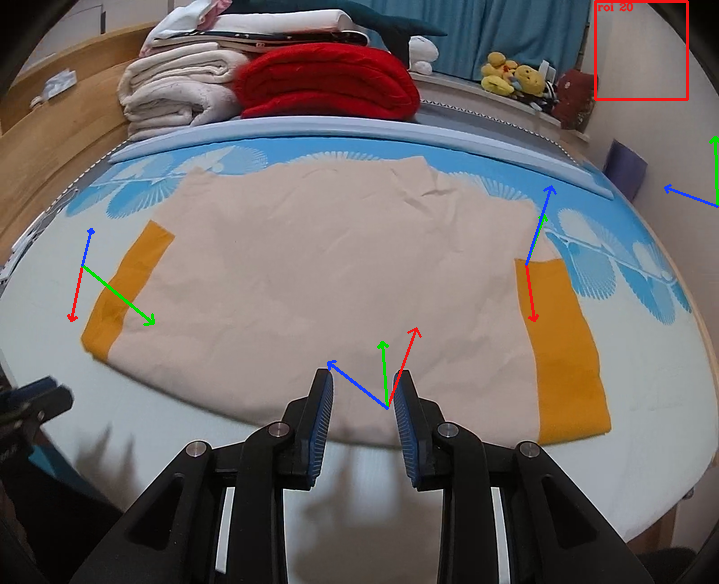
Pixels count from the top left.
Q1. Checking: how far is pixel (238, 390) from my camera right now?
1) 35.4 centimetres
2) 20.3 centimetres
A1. 2

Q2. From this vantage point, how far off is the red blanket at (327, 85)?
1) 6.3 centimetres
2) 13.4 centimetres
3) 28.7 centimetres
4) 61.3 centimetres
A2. 4

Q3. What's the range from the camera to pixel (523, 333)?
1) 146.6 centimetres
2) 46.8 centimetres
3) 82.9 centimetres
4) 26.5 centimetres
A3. 4

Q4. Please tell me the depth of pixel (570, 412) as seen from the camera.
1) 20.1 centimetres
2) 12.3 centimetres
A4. 1

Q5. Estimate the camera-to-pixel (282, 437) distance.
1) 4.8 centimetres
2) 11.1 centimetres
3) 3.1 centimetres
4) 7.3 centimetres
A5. 4

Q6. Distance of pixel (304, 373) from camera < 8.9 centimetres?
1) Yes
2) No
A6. 2

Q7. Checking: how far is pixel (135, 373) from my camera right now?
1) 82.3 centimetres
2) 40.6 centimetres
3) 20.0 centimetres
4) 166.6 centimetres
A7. 3

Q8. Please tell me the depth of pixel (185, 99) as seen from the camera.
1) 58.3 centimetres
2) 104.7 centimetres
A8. 1

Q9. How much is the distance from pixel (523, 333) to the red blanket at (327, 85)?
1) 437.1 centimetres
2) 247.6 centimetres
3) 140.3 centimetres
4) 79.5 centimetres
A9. 4

